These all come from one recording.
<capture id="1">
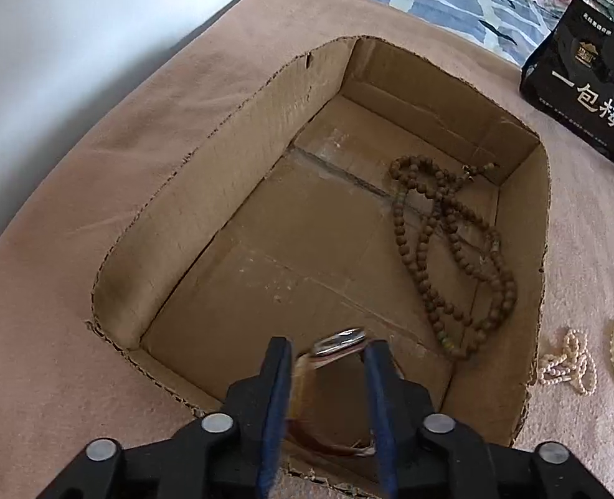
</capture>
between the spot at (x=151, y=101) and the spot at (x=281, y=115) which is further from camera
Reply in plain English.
The spot at (x=151, y=101) is further.
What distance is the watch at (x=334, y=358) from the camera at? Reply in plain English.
Estimated at 16.1 cm.
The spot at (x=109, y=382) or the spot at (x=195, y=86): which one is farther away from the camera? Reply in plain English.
The spot at (x=195, y=86) is further away.
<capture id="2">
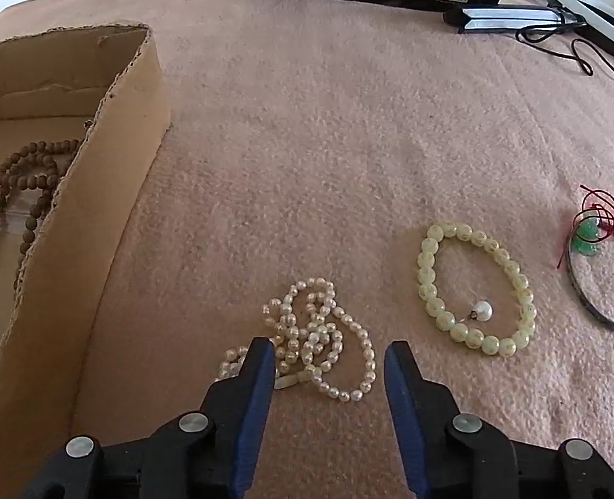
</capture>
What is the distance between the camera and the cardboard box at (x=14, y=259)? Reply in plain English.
Roughly 15.1 cm from the viewpoint.
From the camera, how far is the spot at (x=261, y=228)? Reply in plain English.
Roughly 17.1 cm from the viewpoint.
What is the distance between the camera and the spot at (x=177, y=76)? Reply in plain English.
It's about 23.0 cm away.
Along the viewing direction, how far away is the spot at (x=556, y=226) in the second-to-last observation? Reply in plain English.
The spot at (x=556, y=226) in the second-to-last observation sits about 28.0 cm away.
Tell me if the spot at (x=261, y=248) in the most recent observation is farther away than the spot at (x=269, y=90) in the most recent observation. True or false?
false
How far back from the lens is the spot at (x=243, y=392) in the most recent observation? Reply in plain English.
Roughly 9.0 cm.
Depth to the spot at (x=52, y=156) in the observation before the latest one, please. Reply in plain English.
24.0 cm from the camera.
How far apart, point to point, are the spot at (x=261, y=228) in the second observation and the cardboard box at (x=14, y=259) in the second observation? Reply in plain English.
Around 12.8 cm, point to point.
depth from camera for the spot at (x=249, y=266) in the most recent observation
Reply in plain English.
Roughly 16.1 cm from the viewpoint.
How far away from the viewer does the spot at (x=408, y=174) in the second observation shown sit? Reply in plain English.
Estimated at 18.9 cm.
